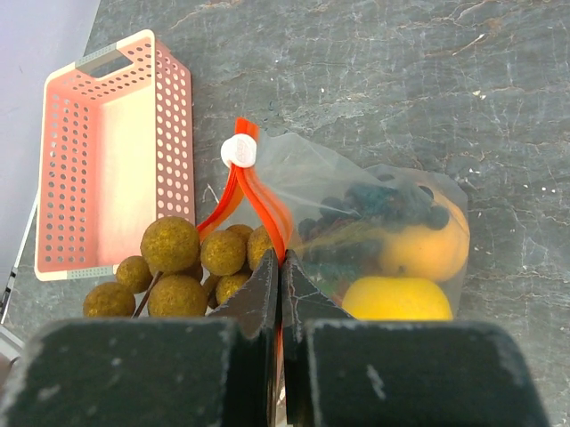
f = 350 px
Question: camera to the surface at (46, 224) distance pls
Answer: 18.2 in

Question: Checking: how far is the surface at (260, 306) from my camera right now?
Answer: 3.4 in

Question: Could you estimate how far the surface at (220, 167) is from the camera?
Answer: 17.8 in

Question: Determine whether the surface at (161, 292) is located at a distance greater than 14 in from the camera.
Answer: no

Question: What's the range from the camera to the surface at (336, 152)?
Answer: 15.4 in

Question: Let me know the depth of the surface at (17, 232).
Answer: 25.6 in

